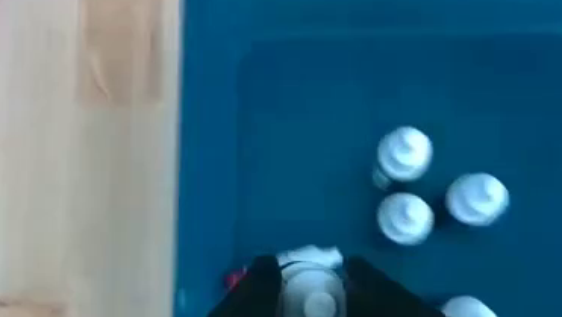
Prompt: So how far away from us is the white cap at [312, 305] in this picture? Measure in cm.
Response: around 9.9 cm

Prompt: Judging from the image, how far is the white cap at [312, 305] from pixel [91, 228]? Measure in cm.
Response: around 15.4 cm

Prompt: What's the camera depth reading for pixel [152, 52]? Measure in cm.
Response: around 24.3 cm

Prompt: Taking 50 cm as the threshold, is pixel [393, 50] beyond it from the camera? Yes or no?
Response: no

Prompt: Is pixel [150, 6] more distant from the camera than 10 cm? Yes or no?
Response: yes

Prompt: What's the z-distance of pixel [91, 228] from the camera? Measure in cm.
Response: around 22.2 cm

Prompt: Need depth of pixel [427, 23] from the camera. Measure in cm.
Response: around 23.2 cm

